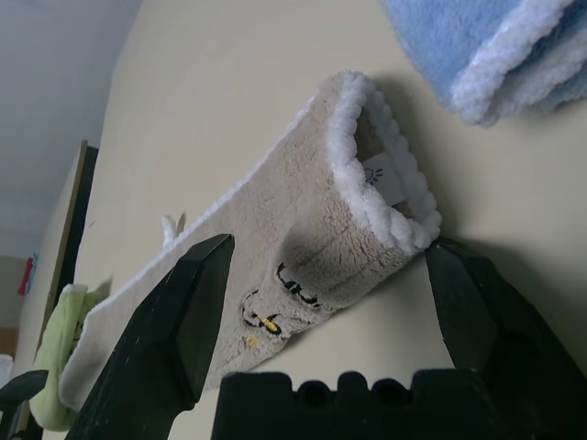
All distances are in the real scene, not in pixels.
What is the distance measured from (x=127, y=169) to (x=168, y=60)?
0.636 feet

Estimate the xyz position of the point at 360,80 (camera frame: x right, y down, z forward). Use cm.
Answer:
(2.6, -5.3, 13.5)

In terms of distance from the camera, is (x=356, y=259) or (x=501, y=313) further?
(x=356, y=259)

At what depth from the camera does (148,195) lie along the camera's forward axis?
1.486ft

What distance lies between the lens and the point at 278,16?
276 mm

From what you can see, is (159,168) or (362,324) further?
(159,168)

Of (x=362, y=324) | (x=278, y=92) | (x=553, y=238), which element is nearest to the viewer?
(x=553, y=238)

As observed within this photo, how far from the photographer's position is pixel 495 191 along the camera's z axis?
11.2 cm

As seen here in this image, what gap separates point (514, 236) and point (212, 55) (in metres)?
0.368

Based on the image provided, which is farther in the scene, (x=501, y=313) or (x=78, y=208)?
(x=78, y=208)

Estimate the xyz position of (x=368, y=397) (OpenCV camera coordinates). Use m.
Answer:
(0.014, 0.032, 0.065)

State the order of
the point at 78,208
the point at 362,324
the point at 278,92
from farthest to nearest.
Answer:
the point at 78,208
the point at 278,92
the point at 362,324

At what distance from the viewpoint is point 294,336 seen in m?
0.170

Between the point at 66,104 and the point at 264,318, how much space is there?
1.475m

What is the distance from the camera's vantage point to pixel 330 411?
63 mm

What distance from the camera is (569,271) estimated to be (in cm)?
9.3

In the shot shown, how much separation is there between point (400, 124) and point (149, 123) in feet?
1.663

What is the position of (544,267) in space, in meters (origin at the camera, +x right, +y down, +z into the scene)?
(0.068, 0.012, 0.097)

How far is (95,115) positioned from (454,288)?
1.556 meters

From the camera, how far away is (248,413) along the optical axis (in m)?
0.063

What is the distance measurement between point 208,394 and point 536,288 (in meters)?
0.192

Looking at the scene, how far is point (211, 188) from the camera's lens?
0.291 m

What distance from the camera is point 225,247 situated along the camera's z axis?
0.125m
